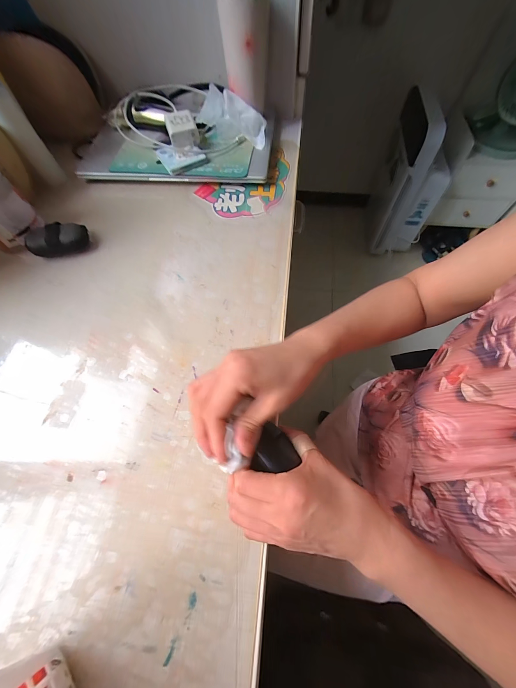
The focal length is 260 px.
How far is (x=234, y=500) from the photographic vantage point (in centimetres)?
21.2

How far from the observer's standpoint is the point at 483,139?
94.7cm

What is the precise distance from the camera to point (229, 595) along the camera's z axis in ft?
0.749

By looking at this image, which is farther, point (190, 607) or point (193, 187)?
point (193, 187)

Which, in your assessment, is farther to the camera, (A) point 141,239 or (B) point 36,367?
(A) point 141,239

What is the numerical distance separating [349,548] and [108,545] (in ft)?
0.726

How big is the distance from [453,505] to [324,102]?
1.228 m

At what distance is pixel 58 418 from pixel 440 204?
4.712ft

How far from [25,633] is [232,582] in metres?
0.177

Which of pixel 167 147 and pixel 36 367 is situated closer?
pixel 36 367

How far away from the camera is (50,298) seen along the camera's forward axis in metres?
0.371

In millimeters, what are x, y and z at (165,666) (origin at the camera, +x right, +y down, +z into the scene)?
(-75, 262, 210)

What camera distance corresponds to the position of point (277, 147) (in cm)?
50.4

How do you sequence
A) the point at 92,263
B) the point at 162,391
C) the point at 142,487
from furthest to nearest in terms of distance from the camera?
the point at 92,263 → the point at 162,391 → the point at 142,487

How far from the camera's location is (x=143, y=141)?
456 millimetres

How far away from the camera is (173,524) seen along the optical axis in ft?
0.832

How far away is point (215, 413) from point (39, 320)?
0.317 metres

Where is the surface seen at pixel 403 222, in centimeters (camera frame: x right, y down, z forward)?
(62.1, -51.9, 110.0)

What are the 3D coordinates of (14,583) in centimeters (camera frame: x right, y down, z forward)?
(-22.1, 21.7, 23.4)

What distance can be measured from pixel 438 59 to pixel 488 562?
1522 millimetres

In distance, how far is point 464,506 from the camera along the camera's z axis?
0.743 ft

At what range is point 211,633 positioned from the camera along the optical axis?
21.8 centimetres

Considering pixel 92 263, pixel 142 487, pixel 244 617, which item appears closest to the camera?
pixel 244 617
